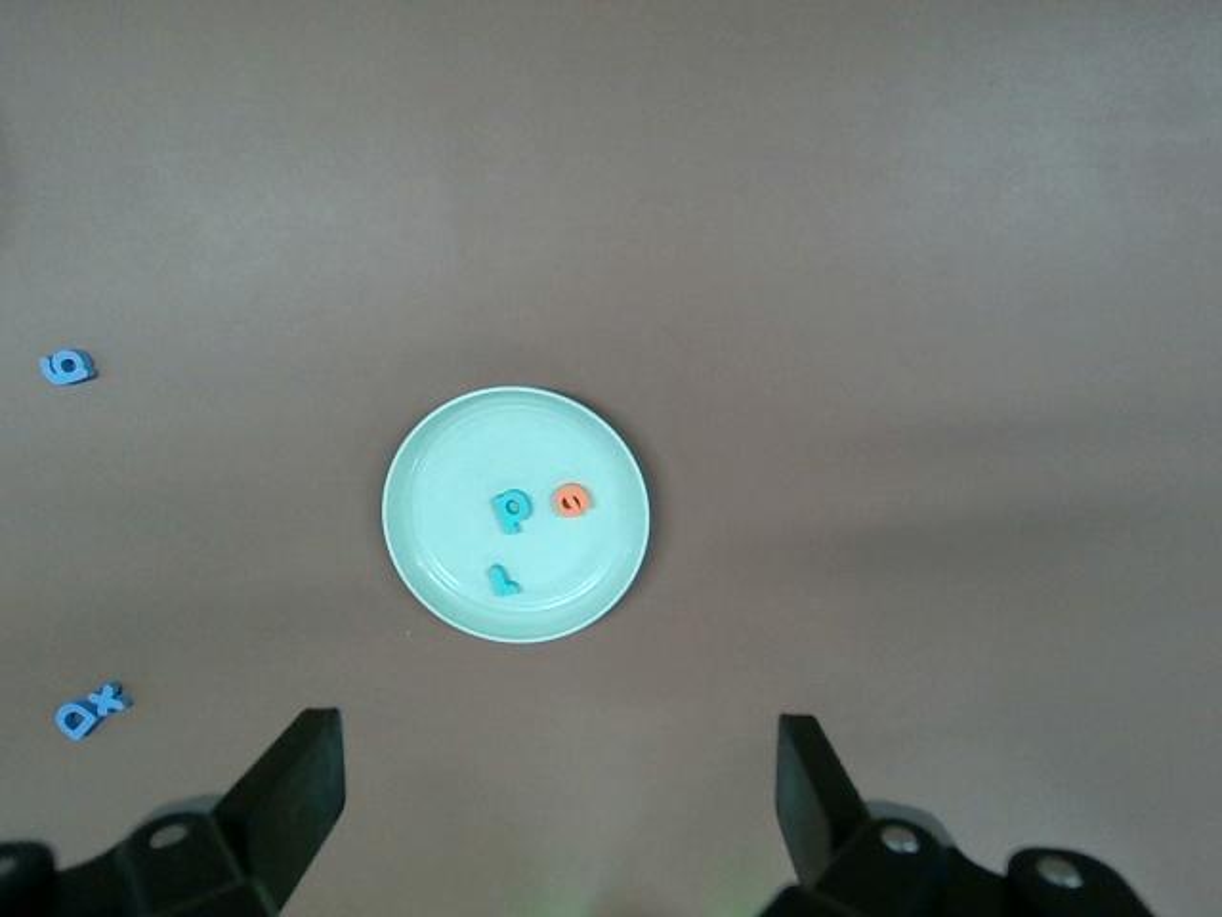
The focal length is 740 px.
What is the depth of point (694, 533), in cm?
57.4
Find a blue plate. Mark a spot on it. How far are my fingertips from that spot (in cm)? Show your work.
Where the fingertips would meet: at (567, 730), depth ≈ 16.4 cm
Blue plate: at (516, 501), depth ≈ 56.4 cm
Forward = object depth − fingertip depth = 56.4 − 16.4 = 40.0 cm
Right of the fingertips ≈ -6.5 cm
Down from the fingertips ≈ -2.9 cm
Distance = √(forward² + right² + down²) = √(40.0² + (-6.5)² + (-2.9)²) = 40.6 cm
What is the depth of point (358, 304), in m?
0.540
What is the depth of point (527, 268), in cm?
53.1
